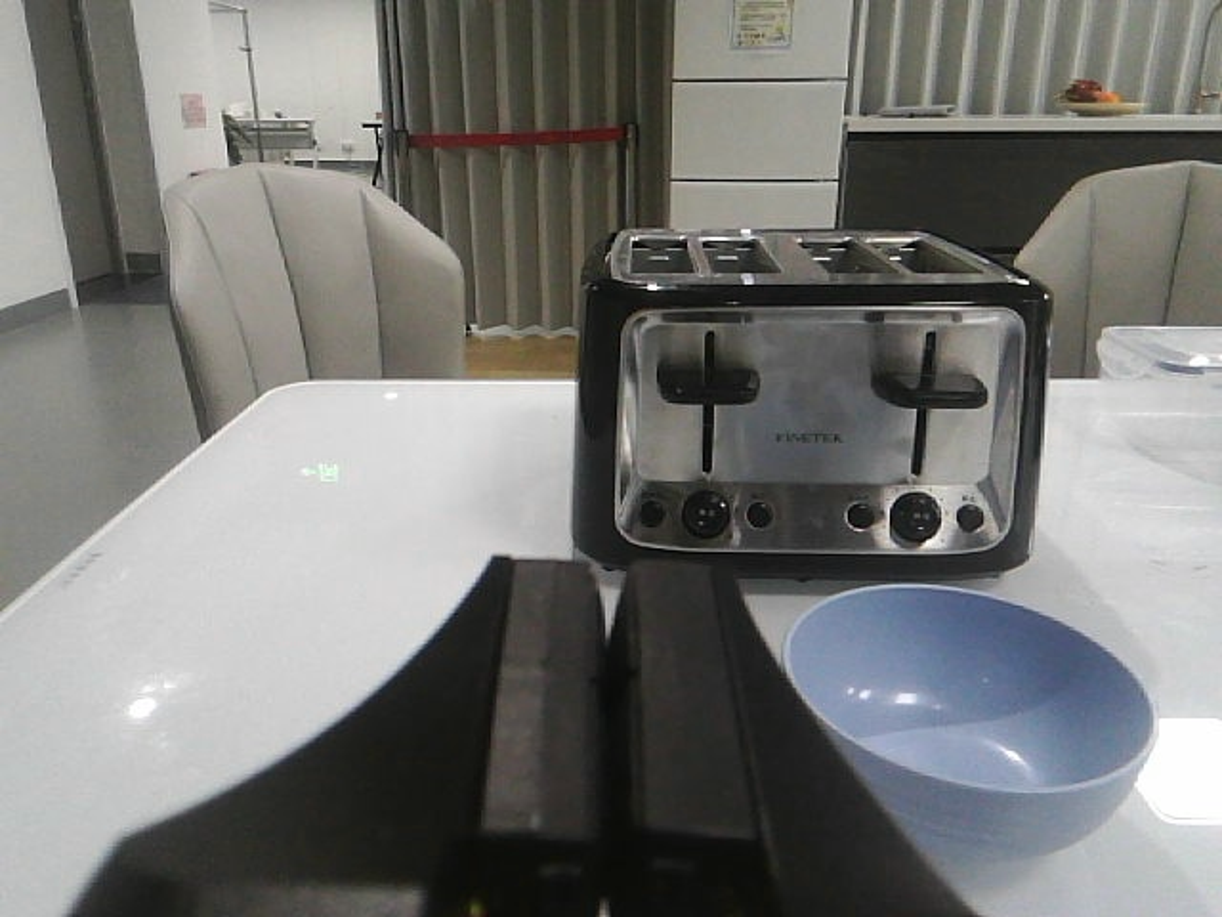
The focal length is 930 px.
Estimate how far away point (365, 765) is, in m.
0.07
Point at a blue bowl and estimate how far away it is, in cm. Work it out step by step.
Position in the image: (995, 726)
Endpoints: (876, 586), (1087, 833)
Apparent size = sqrt((1087 - 876)**2 + (833 - 586)**2) = 325 px
Physical size ~ 13.1 cm
Depth = focal length * physical size / apparent size = 930 * 13.1 / 325 = 37.5 cm
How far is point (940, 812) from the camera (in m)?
0.31
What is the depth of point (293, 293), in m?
1.55
